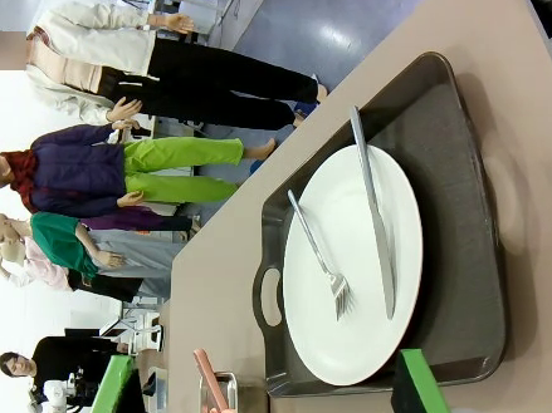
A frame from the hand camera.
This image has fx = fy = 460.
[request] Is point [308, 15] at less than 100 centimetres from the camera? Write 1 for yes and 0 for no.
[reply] 0
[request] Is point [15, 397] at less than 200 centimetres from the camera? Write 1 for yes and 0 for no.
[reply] 0
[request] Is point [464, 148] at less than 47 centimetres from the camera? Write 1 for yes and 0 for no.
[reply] 1
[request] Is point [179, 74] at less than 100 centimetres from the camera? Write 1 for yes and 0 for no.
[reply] 0
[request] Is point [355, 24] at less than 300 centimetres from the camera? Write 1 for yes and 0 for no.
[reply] 1
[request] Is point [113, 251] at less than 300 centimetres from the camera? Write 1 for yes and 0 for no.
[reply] 1
